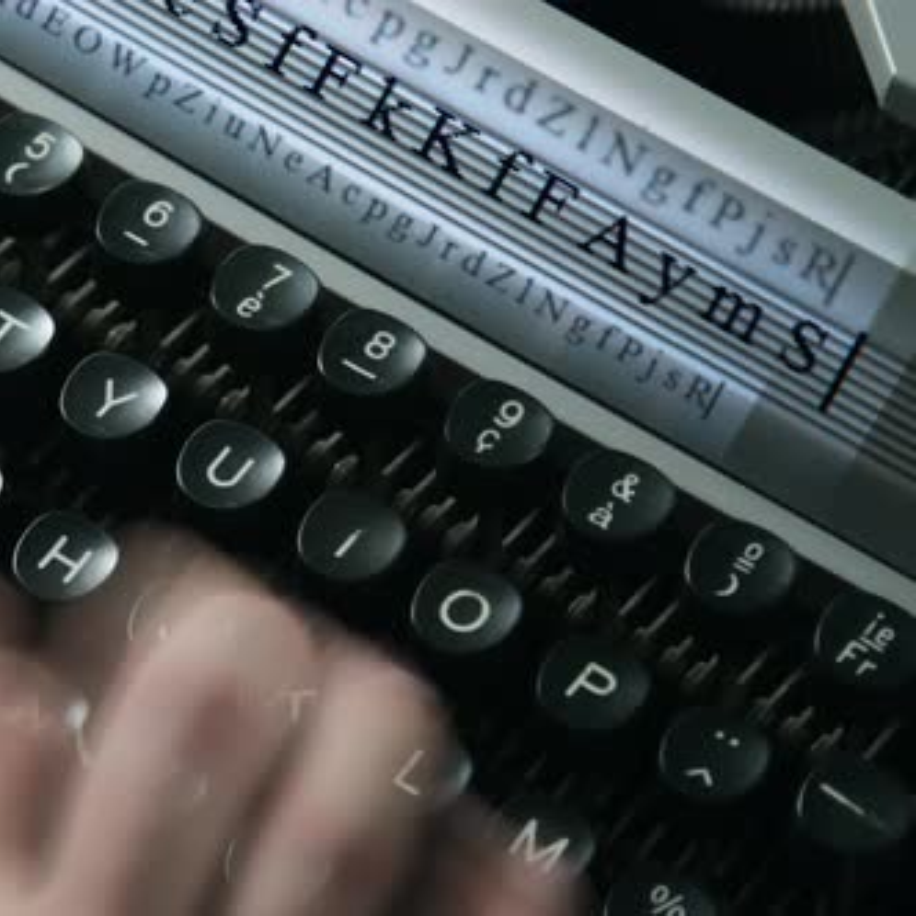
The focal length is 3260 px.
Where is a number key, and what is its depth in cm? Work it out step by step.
Position in the image: (495, 437)
Edge pixels: (456, 478), (533, 398)
Span in pixels = √((533 - 456)² + (478 - 398)²) = 111 px
Physical span ≈ 1.5 cm
Distance = focal length · physical span / span in pixels = 3260 · 1.5 / 111 = 44.1 cm
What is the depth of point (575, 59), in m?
0.45
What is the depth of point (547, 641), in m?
0.44
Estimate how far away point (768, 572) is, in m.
0.43
